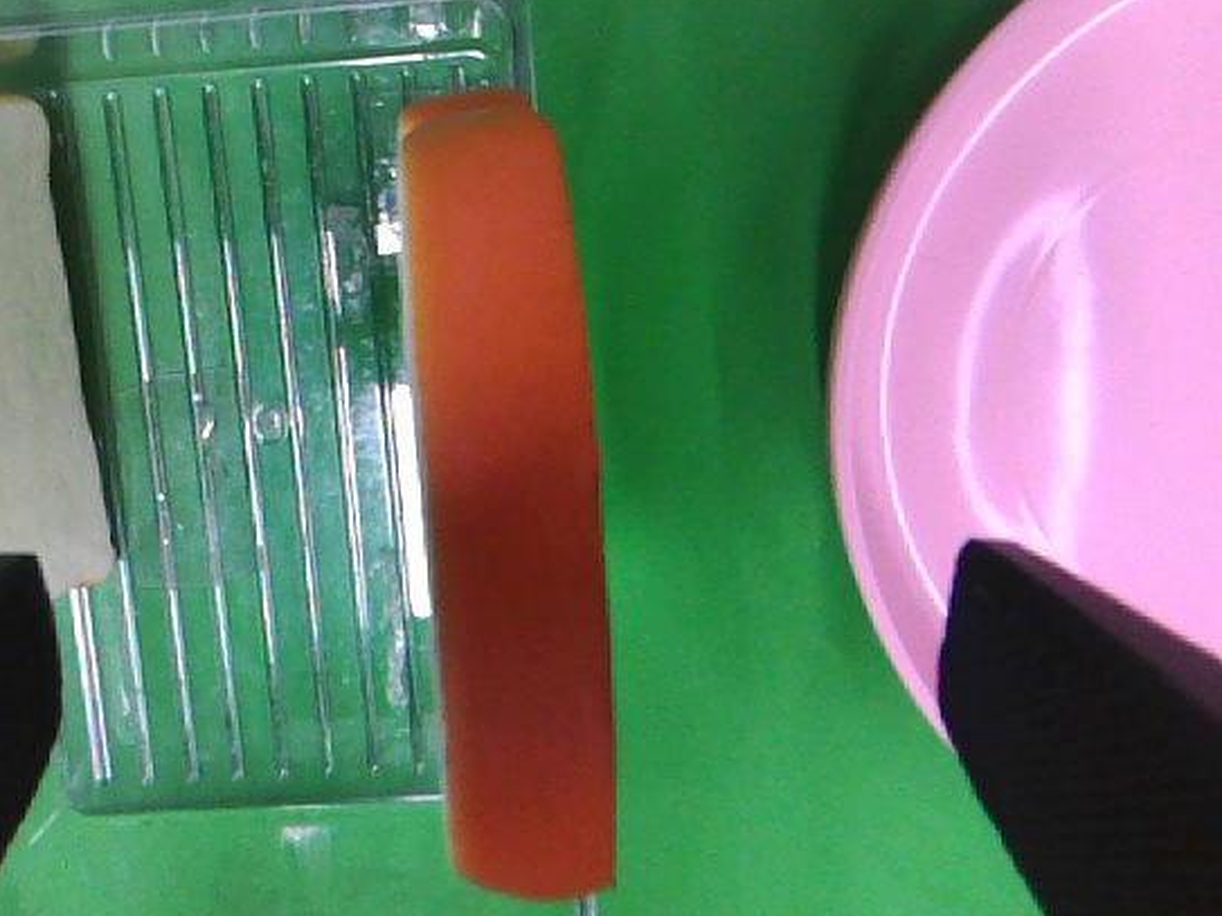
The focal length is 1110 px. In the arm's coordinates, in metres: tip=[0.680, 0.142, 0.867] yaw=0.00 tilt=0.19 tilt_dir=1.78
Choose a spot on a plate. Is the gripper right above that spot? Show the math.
Plate: at (1029, 358)
Going straight down, the gripper lands at: (496, 625)
Error right in the picture ≈ 0.105 m
Error up in the picture ≈ 0.009 m
Picture right, in the arm's axes = (cos(yaw), sin(yaw)) = (cos(0.00), sin(0.00)) = (1.000, 0.000)
Picture up, in the arm's axes = (-sin(yaw), cos(yaw)) = (0.000, 1.000)
Move = error right × picture right + error up × picture up = 0.105 × (1.000, 0.000) + 0.009 × (0.000, 1.000) = (0.105, 0.009) m
Goal = tip + move = (0.680, 0.142) + (0.105, 0.009) = (0.785, 0.151) m
Length of the move = √(0.105² + 0.009²) = 0.105 m
Lined up (within 0.02 m)? 0.105 ≥ 0.02, so no
